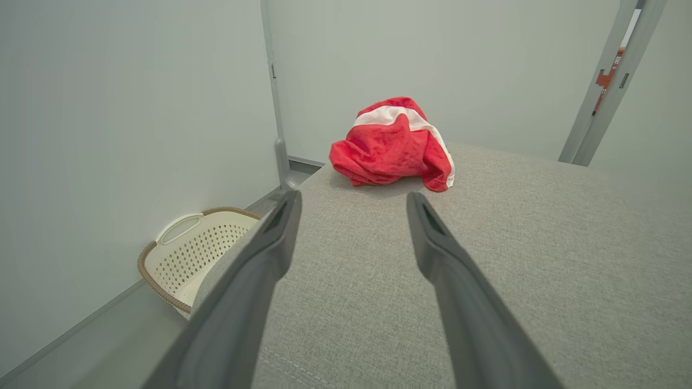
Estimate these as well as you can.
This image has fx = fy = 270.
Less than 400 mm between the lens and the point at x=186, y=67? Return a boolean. False
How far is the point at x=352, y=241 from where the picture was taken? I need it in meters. 0.292 m.
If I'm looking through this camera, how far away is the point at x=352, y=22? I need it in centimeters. 79.0 cm.
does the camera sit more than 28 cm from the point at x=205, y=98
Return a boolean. True
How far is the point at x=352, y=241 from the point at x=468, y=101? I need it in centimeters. 66.0 cm.
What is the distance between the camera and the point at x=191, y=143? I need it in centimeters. 59.8 cm.
